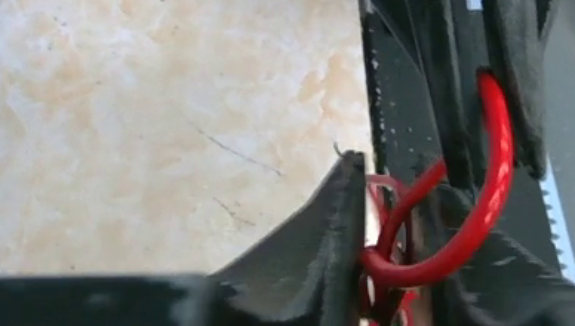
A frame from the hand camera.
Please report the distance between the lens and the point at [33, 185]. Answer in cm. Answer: 42.0 centimetres
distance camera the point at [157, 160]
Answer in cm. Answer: 43.5 centimetres
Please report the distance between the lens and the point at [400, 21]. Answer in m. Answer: 0.124 metres
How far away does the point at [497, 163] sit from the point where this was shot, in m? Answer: 0.083 metres
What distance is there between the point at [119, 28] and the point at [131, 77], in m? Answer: 0.042 metres
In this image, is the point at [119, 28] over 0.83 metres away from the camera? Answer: Nope
